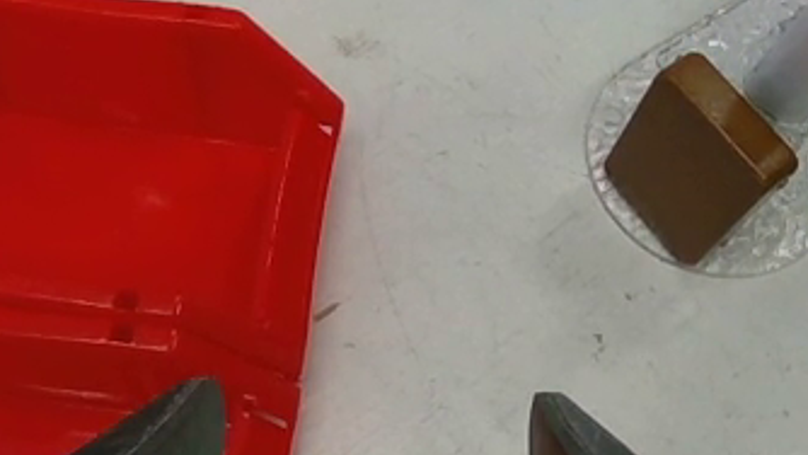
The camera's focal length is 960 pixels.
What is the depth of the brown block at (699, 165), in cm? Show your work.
Real span ≈ 5.7 cm
Edge pixels: (642, 105), (745, 214)
Apparent span = √((745 - 642)² + (214 - 105)²) = 150 px
Distance from the camera = focal length · real span / apparent span = 960 · 5.7 / 150 = 36.5 cm
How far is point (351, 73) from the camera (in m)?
0.429
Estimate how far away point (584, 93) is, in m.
0.437
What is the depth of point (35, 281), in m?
0.299
